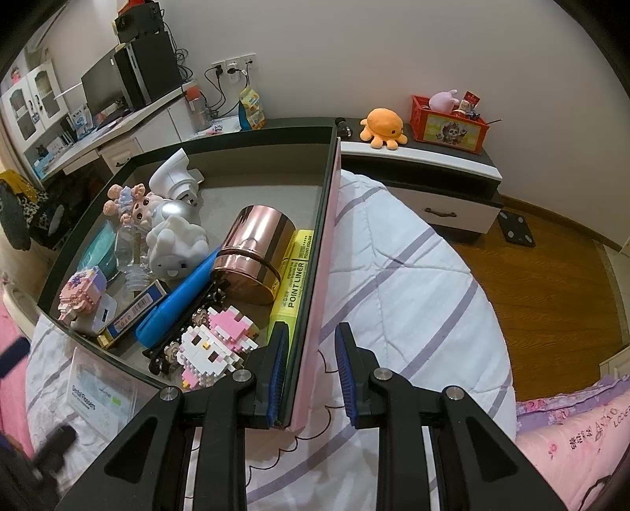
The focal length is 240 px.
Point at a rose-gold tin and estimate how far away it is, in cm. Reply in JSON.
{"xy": [252, 256], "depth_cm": 13.9}
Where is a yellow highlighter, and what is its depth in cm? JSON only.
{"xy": [285, 307], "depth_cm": 14.6}
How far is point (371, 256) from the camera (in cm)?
17.9
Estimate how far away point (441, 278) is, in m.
0.162
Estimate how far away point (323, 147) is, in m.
0.212
